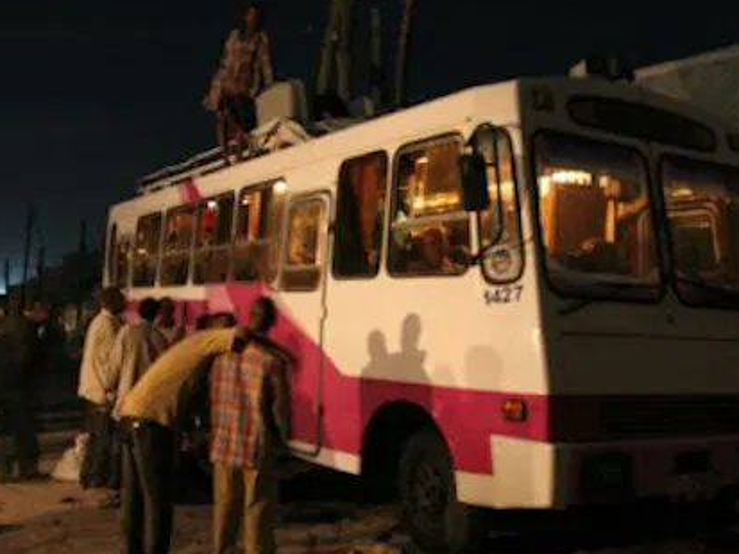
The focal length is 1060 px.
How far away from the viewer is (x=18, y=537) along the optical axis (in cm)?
796

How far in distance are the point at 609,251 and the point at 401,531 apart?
2.92 meters

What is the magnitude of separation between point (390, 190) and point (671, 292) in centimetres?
208

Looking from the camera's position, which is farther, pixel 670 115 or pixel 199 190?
pixel 199 190

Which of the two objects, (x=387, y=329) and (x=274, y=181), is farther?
(x=274, y=181)

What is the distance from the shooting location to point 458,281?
683cm

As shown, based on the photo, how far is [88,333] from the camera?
9.44m

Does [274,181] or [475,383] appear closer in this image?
[475,383]

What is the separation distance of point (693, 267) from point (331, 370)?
2779 mm

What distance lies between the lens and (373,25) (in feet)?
61.0

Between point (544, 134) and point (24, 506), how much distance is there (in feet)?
18.7

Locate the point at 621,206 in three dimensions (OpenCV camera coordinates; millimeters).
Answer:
(1650, -462, 6915)

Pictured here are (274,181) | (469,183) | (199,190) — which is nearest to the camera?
(469,183)

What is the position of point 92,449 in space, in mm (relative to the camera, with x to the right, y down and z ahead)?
(-2475, 1542, 9471)

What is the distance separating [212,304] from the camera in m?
10.3

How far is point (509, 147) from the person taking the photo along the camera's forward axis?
6583 millimetres

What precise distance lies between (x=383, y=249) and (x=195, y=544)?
8.43 ft

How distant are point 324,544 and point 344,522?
2.79 ft

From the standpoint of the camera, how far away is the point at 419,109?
741 cm

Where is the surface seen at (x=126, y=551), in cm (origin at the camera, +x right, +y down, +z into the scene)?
(-154, 174, 669)

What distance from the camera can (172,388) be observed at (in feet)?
21.1

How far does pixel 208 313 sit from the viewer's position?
1023 centimetres

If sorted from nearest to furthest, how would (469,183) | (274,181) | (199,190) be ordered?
1. (469,183)
2. (274,181)
3. (199,190)
